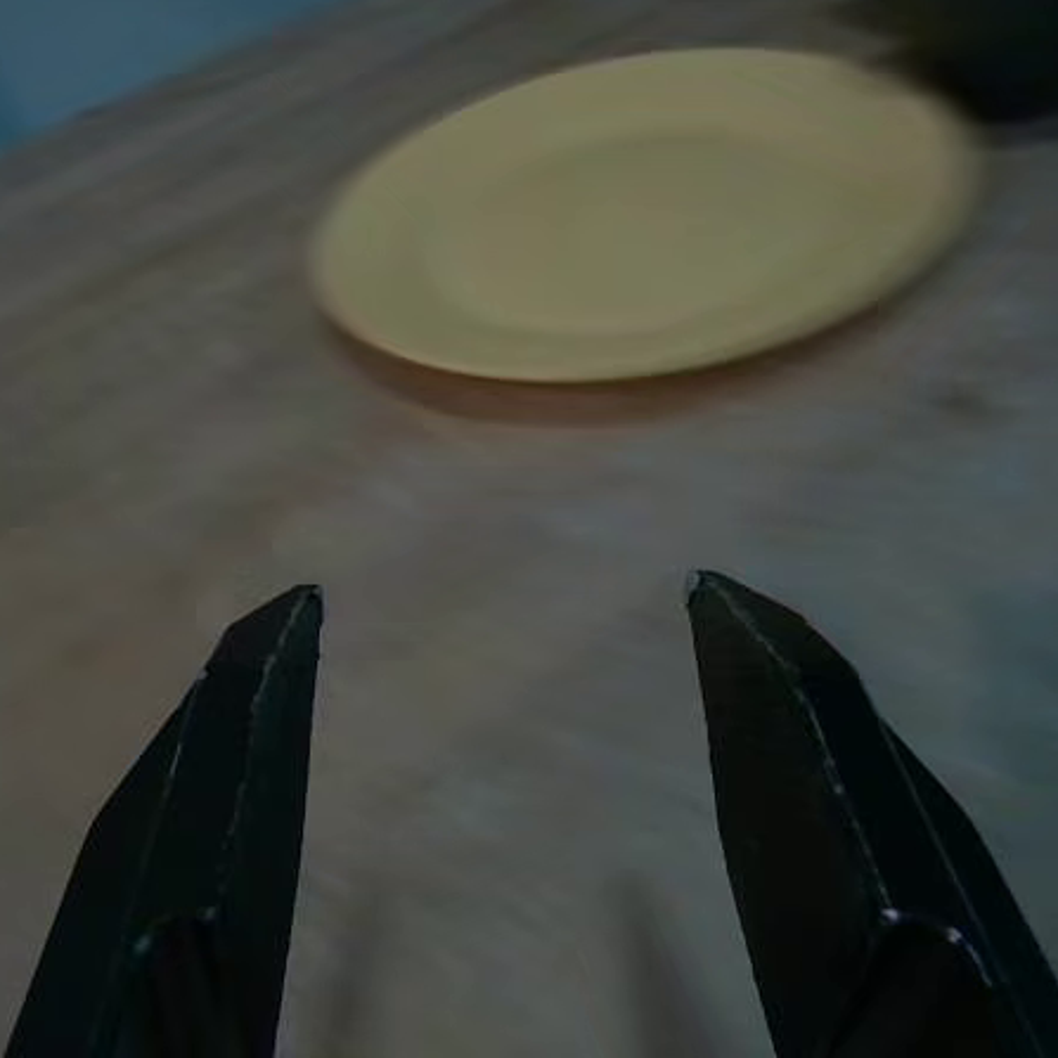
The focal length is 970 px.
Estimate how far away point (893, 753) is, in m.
0.076
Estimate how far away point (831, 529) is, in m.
0.208
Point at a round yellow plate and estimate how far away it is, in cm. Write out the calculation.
Pixel: (737, 211)
Endpoints: (317, 280), (971, 149)
Apparent span = √((971 - 317)² + (280 - 149)²) = 667 px
Real span ≈ 21.4 cm
Depth = focal length × real span / apparent span = 970 × 21.4 / 667 = 31.1 cm
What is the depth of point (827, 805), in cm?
7.4
